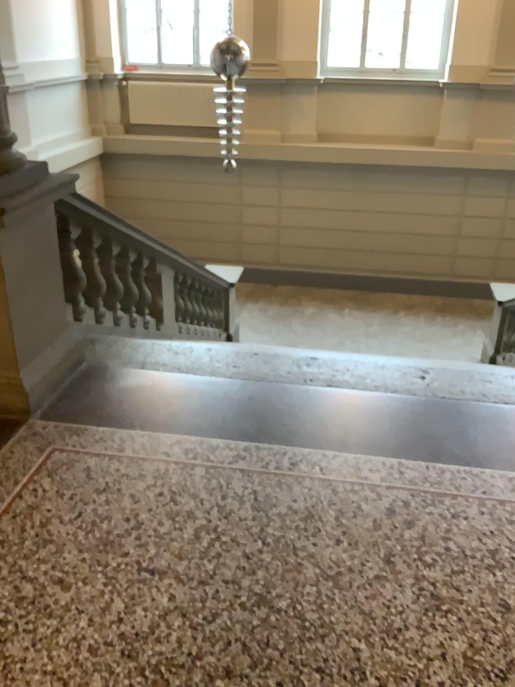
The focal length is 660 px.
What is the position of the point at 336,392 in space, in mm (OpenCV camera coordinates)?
(357, 221, 3013)

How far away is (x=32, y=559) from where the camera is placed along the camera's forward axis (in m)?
2.03

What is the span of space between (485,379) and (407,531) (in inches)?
47.2

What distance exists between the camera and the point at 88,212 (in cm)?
370

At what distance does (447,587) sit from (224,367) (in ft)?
5.21

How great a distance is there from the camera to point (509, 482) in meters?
2.43

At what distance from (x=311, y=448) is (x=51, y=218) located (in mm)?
1481

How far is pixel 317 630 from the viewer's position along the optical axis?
5.92 ft

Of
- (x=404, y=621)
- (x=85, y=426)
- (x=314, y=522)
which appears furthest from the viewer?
(x=85, y=426)

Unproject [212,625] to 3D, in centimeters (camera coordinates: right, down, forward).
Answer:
(-12, 77, 182)

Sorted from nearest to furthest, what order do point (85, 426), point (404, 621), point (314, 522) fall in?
point (404, 621)
point (314, 522)
point (85, 426)

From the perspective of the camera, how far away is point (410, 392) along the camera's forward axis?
302 centimetres

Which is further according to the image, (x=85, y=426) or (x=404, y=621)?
(x=85, y=426)

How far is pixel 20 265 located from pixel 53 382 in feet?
1.99

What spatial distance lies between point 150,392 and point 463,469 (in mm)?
1377

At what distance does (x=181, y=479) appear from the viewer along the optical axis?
243cm

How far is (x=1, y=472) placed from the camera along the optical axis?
7.99 ft

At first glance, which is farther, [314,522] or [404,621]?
[314,522]

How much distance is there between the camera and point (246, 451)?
2.60 metres

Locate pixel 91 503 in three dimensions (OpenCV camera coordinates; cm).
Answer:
(-57, 55, 228)

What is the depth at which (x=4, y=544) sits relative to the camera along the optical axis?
209 cm

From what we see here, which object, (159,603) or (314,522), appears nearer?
(159,603)

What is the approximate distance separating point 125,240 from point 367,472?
2.32m
